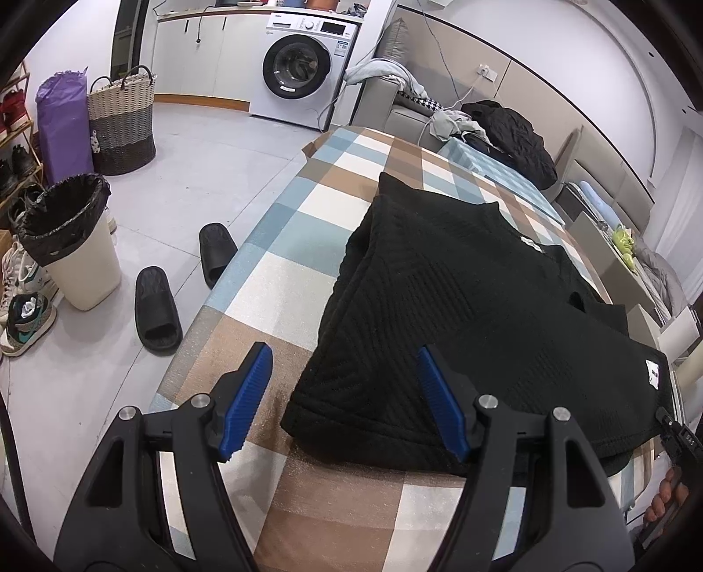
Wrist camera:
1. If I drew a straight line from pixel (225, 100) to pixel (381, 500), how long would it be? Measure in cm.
approx 267.0 centimeters
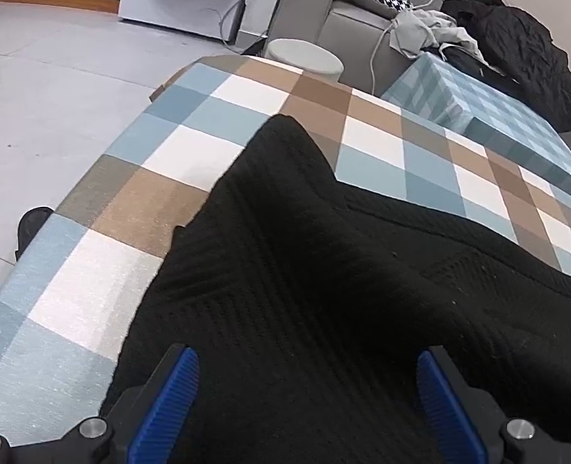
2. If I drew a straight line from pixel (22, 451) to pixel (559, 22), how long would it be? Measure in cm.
approx 323.3 centimeters
